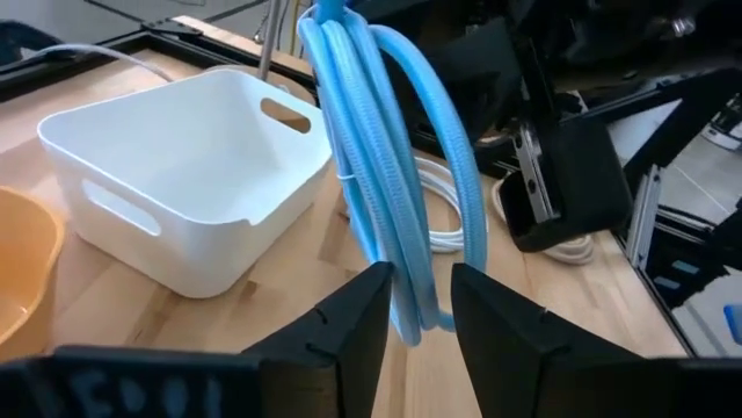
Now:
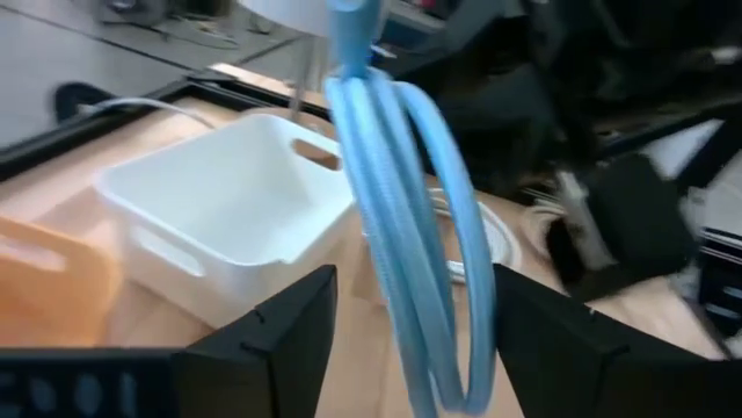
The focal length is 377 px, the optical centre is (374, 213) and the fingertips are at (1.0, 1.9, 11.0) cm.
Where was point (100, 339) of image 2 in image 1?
[43, 301]
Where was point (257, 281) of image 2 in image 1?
[221, 242]
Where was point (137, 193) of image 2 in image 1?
[86, 144]
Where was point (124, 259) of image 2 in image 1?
[72, 215]
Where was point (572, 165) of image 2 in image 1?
[531, 123]
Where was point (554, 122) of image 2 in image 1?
[520, 79]
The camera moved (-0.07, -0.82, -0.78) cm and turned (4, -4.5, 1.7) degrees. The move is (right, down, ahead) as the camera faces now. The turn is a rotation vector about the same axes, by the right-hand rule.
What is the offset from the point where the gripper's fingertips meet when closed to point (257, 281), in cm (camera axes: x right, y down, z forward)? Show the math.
Same point in image 1: (221, 242)
Lens distortion: small, but the shift is too small to rely on once the turn is undone
Estimated depth ≈ 23.4 cm
Right of the camera = (x − centre x) × depth / focal length = (257 − 374) × 23.4 / 377 = -7.3 cm
Down from the camera = (y − centre y) × depth / focal length = (281 − 213) × 23.4 / 377 = 4.2 cm
From the fingertips = (right, down, depth) − fingertips = (-7.3, 4.2, 23.4) − (1.0, 1.9, 11.0) = (-8.3, 2.3, 12.4) cm
Would the fingertips close on that exact spot? no
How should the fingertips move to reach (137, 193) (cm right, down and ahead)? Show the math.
Same point in image 1: (86, 144)
Lens distortion: small
Without the rotation = (86, 144) rotated by (-4, 4.5, -1.7) degrees = (131, 181)
Disparity in y = 181 − 193 = -12 px
Pixels from centre = 181 − 213 = -32 px
Depth = (focal length × move down − pixels from centre × move ahead) / disparity = (377 × (-0.82) − (-32) × (-0.78)) / (-12) = (-309.14 − 24.96) / (-12) = -334.1 / (-12) = 27.8 cm
Right of the camera ≈ -17.7 cm
Down from the camera ≈ -1.5 cm
From the fingertips = (right, down, depth) − fingertips = (-17.7, -1.5, 27.8) − (1.0, 1.9, 11.0) = (-18.7, -3.4, 16.8) cm
Would the fingertips close on that exact spot? no
